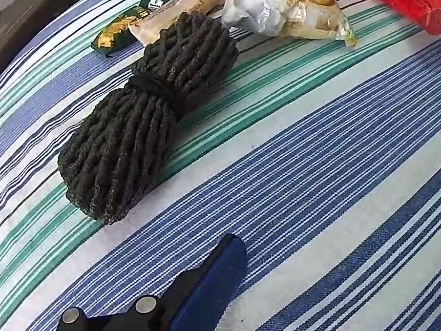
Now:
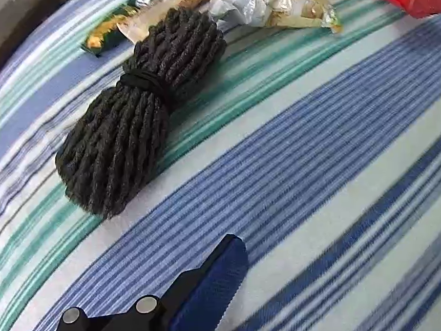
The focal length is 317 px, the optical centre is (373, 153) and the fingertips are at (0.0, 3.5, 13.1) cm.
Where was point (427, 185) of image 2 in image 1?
[439, 206]
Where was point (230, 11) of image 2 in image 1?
[243, 18]
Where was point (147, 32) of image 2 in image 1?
[158, 35]
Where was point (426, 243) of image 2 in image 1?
[436, 264]
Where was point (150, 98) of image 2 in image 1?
[158, 103]
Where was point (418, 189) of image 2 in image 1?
[430, 210]
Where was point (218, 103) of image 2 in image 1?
[229, 112]
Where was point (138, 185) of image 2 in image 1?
[142, 191]
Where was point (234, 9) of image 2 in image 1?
[248, 17]
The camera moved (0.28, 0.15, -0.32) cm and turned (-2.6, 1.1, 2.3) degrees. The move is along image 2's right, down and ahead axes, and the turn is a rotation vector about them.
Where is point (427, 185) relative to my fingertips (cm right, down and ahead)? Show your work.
Match in image 1: (439, 206)
Lens distortion: small
Corrected for the turn = (439, 206) rotated by (2.6, -1.1, -2.3) degrees = (434, 189)
Shift in x = 434 - 427 = 7 px, too small to triangulate
Depth by eye ≈ 14.0 cm
Right of the camera = (x - centre x) * depth / focal length = (427 - 373) * 14.0 / 317 = 2.4 cm
Down from the camera = (y - centre y) * depth / focal length = (185 - 153) * 14.0 / 317 = 1.4 cm
Offset = (right, down, depth) - fingertips = (2.4, 1.4, 14.0) - (0.0, 3.5, 13.1) = (2.4, -2.1, 0.9) cm
Would the fingertips close on that exact spot? maybe
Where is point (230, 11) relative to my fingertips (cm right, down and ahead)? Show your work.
Match in image 1: (243, 18)
Lens distortion: too large to triangulate
Depth by eye ≈ 16.1 cm
Right of the camera ≈ -8.6 cm
Down from the camera ≈ -8.5 cm
Offset = (right, down, depth) - fingertips = (-8.6, -8.5, 16.1) - (0.0, 3.5, 13.1) = (-8.6, -12.0, 3.0) cm
Would the fingertips close on that exact spot? no
